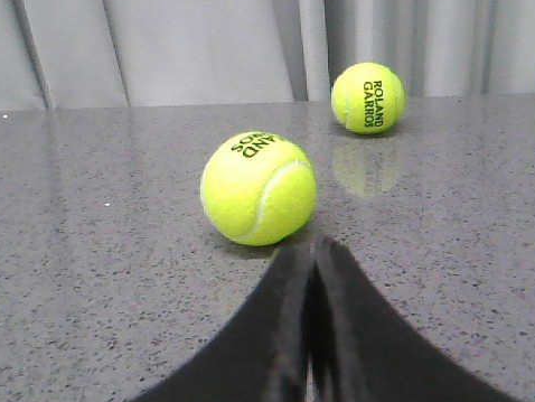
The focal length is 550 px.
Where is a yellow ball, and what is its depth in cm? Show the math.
Location: (259, 178)
Edge pixels: (200, 188), (315, 188)
Size in pixels = 315 - 200 = 115 px
Physical size: about 6.6 cm
Depth = focal length * physical size / size in pixels = 550 * 6.6 / 115 = 31.6 cm
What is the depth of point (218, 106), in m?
0.66
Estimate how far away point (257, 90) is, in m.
0.66
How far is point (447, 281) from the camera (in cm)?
29.2
